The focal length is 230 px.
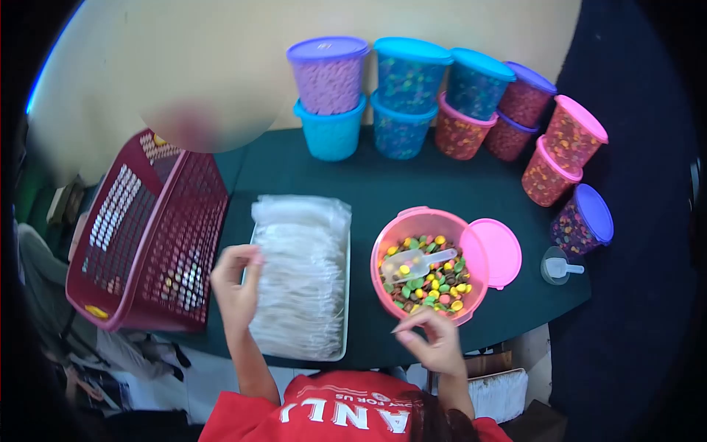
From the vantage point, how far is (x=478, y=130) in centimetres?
61.8

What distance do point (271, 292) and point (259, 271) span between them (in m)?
0.187

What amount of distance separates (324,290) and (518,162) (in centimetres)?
86.1

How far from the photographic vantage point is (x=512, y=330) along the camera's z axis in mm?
861

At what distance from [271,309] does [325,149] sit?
1.608ft

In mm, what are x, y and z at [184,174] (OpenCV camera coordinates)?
(-373, -84, 371)

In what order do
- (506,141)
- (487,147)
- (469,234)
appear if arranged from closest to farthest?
(469,234) < (506,141) < (487,147)

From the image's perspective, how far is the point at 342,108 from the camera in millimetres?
557

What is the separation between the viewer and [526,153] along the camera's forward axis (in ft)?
2.303

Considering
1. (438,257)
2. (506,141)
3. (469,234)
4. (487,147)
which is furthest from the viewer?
(487,147)

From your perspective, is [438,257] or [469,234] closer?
[438,257]

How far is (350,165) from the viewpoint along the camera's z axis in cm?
74.1

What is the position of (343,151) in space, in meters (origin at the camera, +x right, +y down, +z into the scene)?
(-0.049, -0.196, 0.693)

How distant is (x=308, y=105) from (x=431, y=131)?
45.6 cm

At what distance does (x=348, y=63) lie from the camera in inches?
17.77

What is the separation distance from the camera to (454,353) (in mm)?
225

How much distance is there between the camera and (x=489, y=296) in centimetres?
95.7

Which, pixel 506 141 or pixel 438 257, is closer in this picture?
pixel 438 257

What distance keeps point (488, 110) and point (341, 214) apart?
1.776 feet

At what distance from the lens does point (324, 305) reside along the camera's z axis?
39.3cm

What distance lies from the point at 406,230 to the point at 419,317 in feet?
0.850

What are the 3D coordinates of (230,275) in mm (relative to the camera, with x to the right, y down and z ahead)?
(-147, 71, 223)
